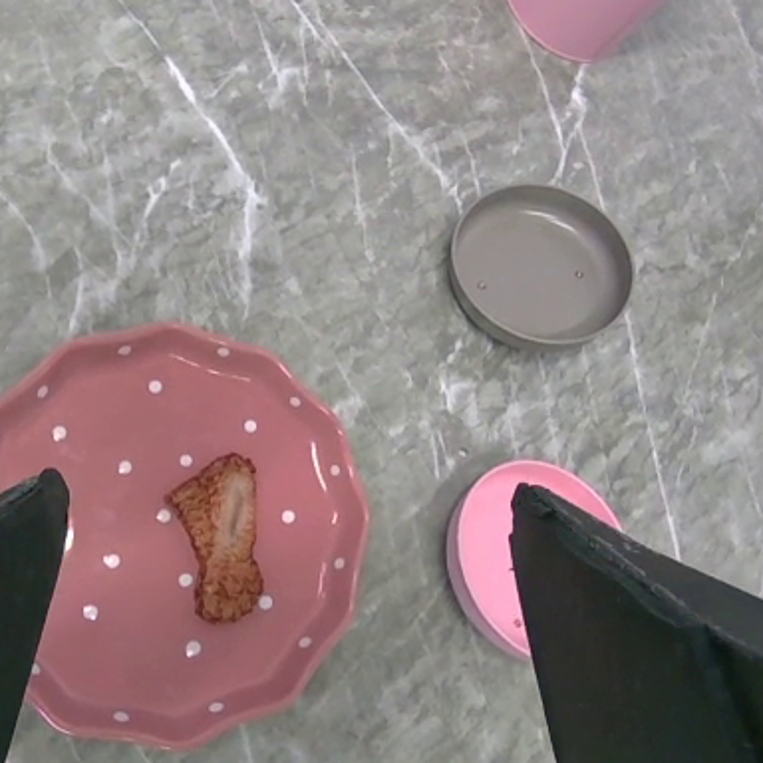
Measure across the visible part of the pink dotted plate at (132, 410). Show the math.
Physical size: about 19.2 cm
Opposite edges: (89, 338), (249, 717)
Size in pixels = sqrt((249 - 89)^2 + (717 - 338)^2) = 411 px
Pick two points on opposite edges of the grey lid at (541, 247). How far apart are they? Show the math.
Physical size: about 10.2 cm
Opposite edges: (541, 187), (541, 346)
Size in pixels = 346 - 187 = 159 px
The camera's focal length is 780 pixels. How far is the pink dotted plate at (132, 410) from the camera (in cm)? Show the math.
Distance = focal length * physical size / size in pixels = 780 * 19.2 / 411 = 36.4 cm
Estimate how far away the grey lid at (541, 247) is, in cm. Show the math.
Distance = focal length * physical size / size in pixels = 780 * 10.2 / 159 = 50.0 cm
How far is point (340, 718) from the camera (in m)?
0.391
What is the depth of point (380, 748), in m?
0.394
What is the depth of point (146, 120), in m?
0.434
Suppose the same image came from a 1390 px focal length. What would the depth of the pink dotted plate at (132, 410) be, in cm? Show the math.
Distance = focal length * physical size / size in pixels = 1390 * 19.2 / 411 = 64.9 cm
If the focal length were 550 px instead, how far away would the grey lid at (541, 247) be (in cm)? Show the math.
Distance = focal length * physical size / size in pixels = 550 * 10.2 / 159 = 35.3 cm
